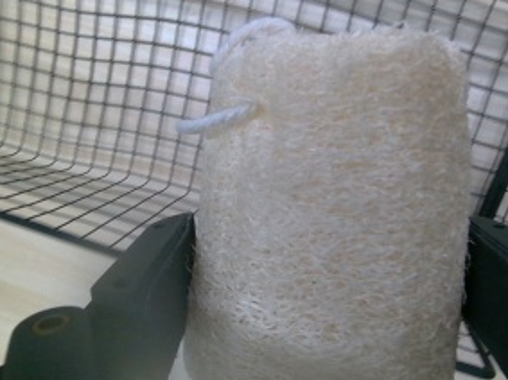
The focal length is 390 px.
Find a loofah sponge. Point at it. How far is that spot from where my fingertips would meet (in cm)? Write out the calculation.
Where the fingertips would meet: at (319, 237), depth ≈ 11.2 cm
Loofah sponge: at (332, 217), depth ≈ 6.0 cm
Forward = object depth - fingertip depth = 6.0 - 11.2 = -5.2 cm
Right of the fingertips ≈ -0.2 cm
Down from the fingertips ≈ -0.6 cm
Distance = √(forward² + right² + down²) = √((-5.2)² + (-0.2)² + (-0.6)²) = 5.2 cm
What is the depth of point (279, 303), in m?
0.063
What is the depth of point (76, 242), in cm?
16.2
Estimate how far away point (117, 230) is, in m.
0.249
